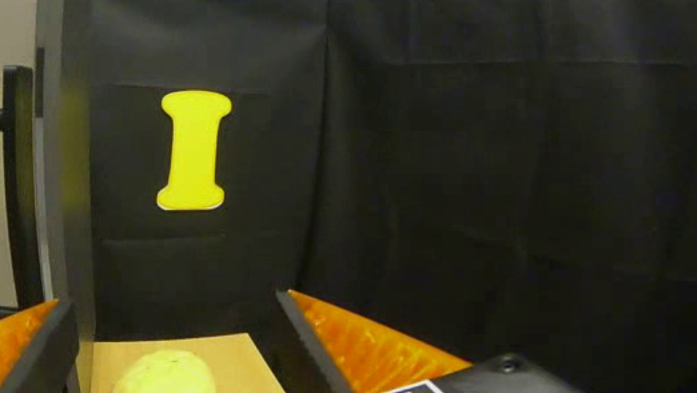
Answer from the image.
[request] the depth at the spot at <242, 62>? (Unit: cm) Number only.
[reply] 94.4
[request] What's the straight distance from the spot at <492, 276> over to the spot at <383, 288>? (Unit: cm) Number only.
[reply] 30.5
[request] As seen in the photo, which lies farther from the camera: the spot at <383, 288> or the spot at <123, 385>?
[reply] spot at <383, 288>
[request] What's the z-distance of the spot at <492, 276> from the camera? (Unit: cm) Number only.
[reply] 83.7
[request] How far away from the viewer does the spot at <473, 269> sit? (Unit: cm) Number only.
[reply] 87.0
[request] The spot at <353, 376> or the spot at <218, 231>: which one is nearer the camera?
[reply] spot at <353, 376>
